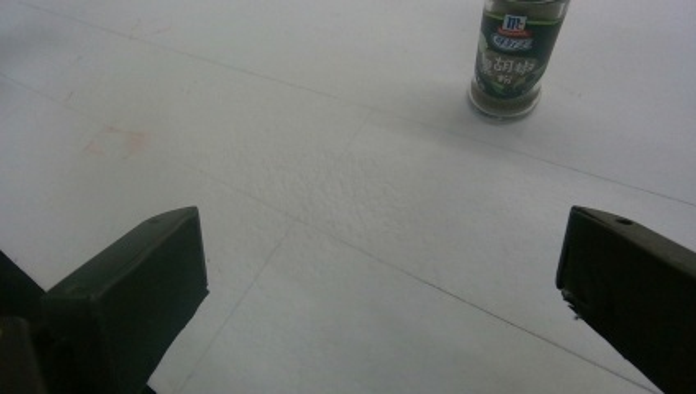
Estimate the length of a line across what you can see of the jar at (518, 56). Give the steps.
Actual size ≈ 3.5 cm
Edge pixels: (477, 49), (547, 62)
Size in the image = √((547 − 477)² + (62 − 49)²) = 71 px
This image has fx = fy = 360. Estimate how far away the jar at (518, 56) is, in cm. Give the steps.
Distance from the camera = focal length × actual size / size in the image = 360 × 3.5 / 71 = 17.7 cm
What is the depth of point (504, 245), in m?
0.178
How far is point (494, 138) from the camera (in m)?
0.212
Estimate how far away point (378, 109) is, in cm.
24.1
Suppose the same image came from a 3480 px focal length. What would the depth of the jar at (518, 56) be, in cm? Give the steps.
Distance from the camera = focal length × actual size / size in the image = 3480 × 3.5 / 71 = 171.5 cm
